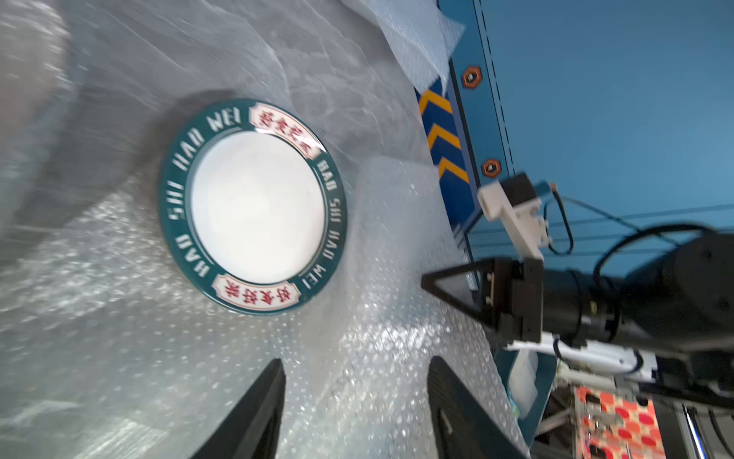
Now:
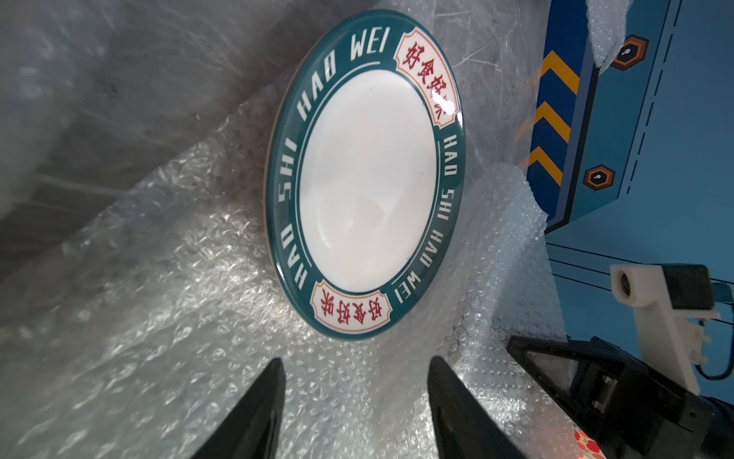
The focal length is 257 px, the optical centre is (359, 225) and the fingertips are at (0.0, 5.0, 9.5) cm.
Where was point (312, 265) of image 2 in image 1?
[213, 262]
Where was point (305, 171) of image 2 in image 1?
[194, 200]
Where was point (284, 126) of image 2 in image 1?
[161, 173]
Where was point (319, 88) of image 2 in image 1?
[191, 150]
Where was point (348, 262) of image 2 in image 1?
[248, 258]
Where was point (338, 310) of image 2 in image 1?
[244, 295]
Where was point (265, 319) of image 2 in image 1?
[179, 302]
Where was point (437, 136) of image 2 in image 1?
[311, 164]
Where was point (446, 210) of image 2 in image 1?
[337, 214]
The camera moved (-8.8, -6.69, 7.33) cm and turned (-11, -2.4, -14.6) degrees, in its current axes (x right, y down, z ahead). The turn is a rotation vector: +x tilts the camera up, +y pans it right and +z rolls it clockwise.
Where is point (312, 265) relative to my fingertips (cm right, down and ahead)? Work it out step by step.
In image 1: (213, 262)
Lens distortion: small
Corrected for the turn = (213, 262) rotated by (11, 2.4, 14.6) degrees = (228, 177)
Parallax in y = 177 - 265 = -88 px
Pixels from centre = 177 - 225 = -48 px
Depth = (focal length × move down - pixels from centre × move ahead) / parallax = (257 × (-6.69) - (-48) × 7.33) / (-88) = (-1719.33 - (-351.84)) / (-88) = -1367.49 / (-88) = 15.5 cm
Right of the camera ≈ -2.8 cm
Down from the camera ≈ 2.2 cm
From the fingertips = (right, down, depth) - fingertips = (-2.8, 2.2, 15.5) - (0.0, 5.0, 9.5) = (-2.8, -2.8, 6.0) cm
Between the fingers? no
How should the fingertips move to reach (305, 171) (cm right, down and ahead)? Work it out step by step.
In image 1: (194, 200)
Lens distortion: small
Corrected for the turn = (194, 200) rotated by (11, 2.4, 14.6) degrees = (219, 109)
Parallax in x = 219 - 305 = -86 px
Pixels from centre = 219 - 359 = -140 px
Depth = (focal length × move right - pixels from centre × move ahead) / parallax = (257 × (-8.8) - (-140) × 7.33) / (-86) = (-2261.6 - (-1026.2)) / (-86) = -1235.4 / (-86) = 14.4 cm
Right of the camera ≈ -3.0 cm
Down from the camera ≈ -2.8 cm
From the fingertips = (right, down, depth) - fingertips = (-3.0, -2.8, 14.4) - (0.0, 5.0, 9.5) = (-3.0, -7.8, 4.9) cm
Between the fingers? no
